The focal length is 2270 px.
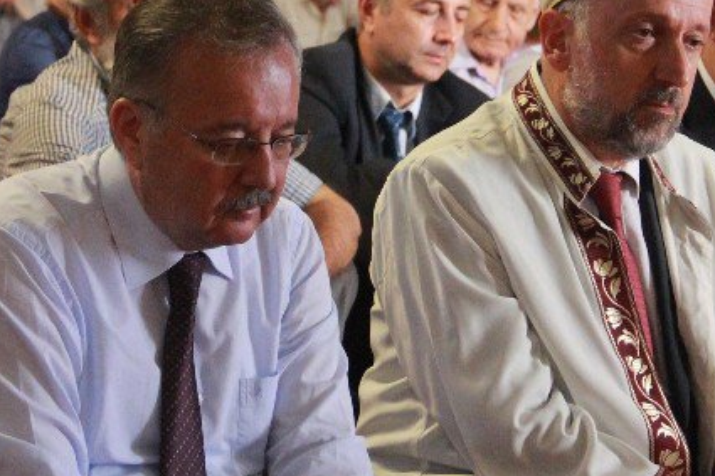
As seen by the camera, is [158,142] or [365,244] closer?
[158,142]

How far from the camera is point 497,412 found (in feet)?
10.6

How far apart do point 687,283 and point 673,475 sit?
0.34 metres

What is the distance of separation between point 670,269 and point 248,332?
76 cm

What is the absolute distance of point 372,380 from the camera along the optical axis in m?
3.53

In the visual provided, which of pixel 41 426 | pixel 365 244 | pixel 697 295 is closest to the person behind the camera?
pixel 41 426

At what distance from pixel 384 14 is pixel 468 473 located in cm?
198

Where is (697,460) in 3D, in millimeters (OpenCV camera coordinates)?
(517, 338, 3452)

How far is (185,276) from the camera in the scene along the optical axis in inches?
115

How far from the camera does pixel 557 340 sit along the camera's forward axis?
3.30 meters

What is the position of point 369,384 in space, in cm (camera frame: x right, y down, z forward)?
(2, 23, 353)

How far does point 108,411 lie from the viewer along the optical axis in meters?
2.88

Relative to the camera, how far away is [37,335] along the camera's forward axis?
9.14 ft

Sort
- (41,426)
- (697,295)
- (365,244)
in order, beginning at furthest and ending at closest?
(365,244) → (697,295) → (41,426)

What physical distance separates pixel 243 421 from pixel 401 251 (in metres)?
0.48

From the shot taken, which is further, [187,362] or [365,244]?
[365,244]

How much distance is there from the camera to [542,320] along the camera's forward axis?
130 inches

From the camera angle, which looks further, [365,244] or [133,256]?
[365,244]

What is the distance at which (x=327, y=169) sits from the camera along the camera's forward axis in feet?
16.0

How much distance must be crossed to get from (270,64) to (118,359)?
1.39ft

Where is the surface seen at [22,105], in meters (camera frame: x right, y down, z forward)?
(-0.68, -0.27, 4.60)

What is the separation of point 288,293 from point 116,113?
1.18ft

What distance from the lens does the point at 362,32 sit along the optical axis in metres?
5.18
